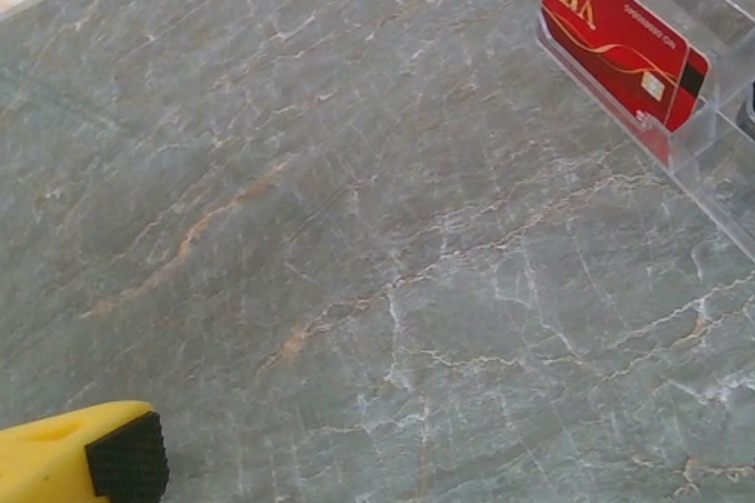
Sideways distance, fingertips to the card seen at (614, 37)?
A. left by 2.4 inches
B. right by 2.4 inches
B
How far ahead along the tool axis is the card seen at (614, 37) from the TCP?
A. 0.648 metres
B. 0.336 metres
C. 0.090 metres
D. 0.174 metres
D
